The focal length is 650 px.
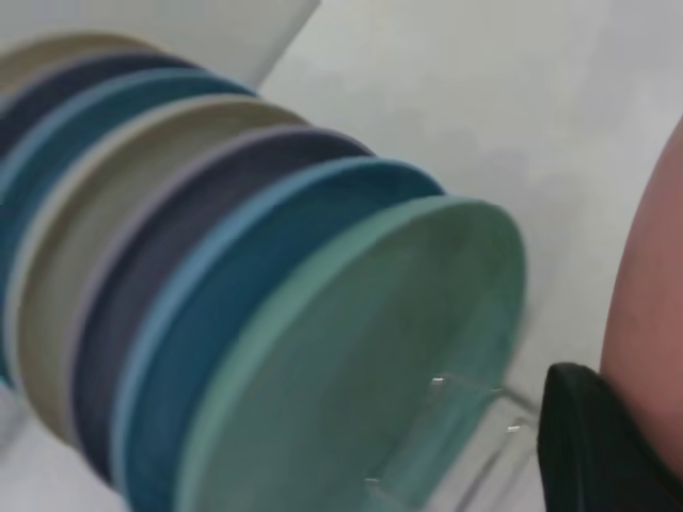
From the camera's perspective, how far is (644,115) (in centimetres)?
33.0

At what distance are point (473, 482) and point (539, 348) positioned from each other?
72mm

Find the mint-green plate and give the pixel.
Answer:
[353,362]

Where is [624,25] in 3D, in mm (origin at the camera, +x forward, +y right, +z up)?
(346, 145, 125)

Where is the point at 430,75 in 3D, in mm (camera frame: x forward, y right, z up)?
(385, 48, 111)

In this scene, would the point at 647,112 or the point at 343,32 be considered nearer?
the point at 647,112

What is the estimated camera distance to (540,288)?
323mm

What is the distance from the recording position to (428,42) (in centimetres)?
39.3

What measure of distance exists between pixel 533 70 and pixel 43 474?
14.76 inches

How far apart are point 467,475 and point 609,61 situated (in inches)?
8.82

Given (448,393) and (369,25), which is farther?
(369,25)

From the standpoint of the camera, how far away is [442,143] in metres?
0.37

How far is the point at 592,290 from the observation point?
315 millimetres

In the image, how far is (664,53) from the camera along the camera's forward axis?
0.33m

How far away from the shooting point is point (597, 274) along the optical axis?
1.040 feet

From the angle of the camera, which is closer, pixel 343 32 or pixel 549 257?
pixel 549 257

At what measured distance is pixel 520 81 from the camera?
1.180 ft

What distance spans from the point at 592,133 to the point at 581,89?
0.088ft
